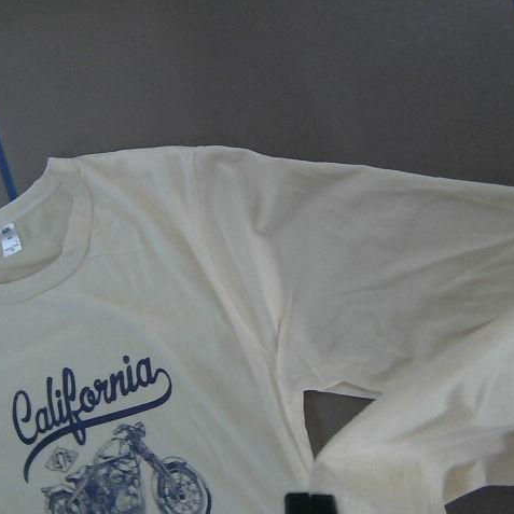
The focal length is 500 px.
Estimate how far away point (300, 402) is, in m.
0.34
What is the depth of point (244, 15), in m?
0.33
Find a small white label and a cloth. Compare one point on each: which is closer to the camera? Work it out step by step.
Small white label: pixel (9, 234), depth ≈ 42.7 cm
Cloth: pixel (133, 325), depth ≈ 37.6 cm
Depths: 37.6 < 42.7
Closer: cloth
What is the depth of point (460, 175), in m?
0.29
